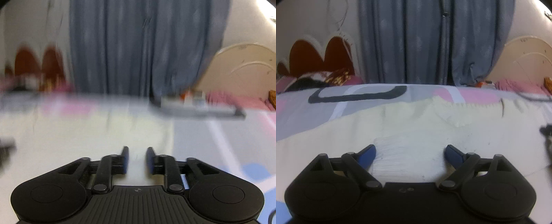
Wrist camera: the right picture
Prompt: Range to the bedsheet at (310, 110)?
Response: 8.1 in

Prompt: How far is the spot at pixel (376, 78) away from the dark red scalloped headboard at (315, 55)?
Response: 27.6 in

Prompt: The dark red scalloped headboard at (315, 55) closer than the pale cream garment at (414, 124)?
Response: nope

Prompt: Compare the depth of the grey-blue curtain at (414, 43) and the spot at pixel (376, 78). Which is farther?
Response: the spot at pixel (376, 78)

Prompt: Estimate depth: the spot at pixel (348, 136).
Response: 6.2 in

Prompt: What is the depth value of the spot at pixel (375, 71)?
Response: 39.9 in

